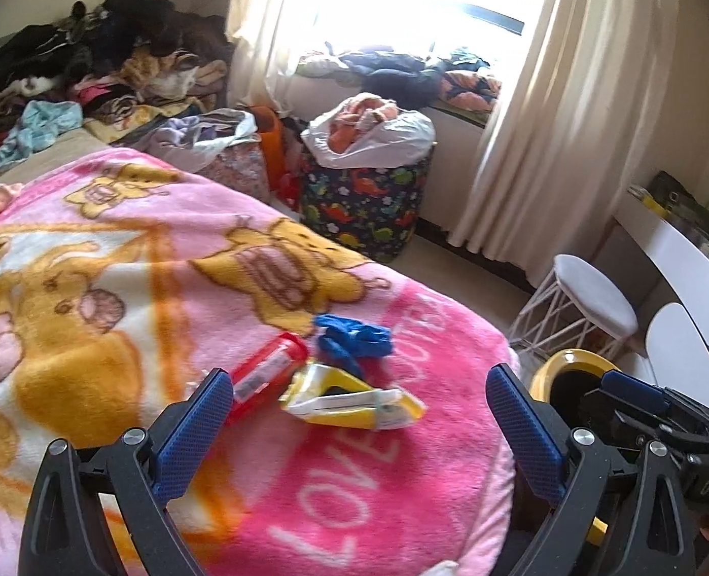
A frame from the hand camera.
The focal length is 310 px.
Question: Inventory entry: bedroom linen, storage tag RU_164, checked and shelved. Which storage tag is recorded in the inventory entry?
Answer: RU_164

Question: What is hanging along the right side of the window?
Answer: A pale curtain

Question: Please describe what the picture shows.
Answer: The picture shows a cluttered bedroom in which a few small items lie on a brightly patterned bed covering, with piles of clothes behind it and gripper jaws in the foreground.

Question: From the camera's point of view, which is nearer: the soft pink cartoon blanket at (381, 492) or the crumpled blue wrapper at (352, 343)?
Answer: soft pink cartoon blanket

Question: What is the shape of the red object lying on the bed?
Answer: The red object is roughly cylindrical.

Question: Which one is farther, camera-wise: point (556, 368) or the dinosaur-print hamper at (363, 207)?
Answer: dinosaur-print hamper at (363, 207)

